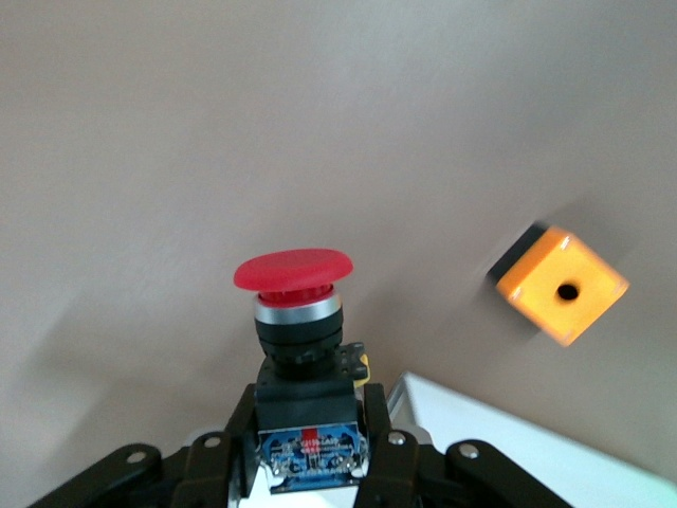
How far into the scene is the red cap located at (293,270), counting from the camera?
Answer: approx. 0.14 m
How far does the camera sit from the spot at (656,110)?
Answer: approx. 0.37 m
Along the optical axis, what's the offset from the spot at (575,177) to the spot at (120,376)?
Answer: approx. 0.07 m
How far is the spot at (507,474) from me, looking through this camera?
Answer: approx. 0.10 m
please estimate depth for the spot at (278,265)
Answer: approx. 0.14 m
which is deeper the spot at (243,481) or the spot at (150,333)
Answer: the spot at (150,333)
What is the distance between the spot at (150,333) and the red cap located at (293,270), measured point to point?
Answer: approx. 0.38 m
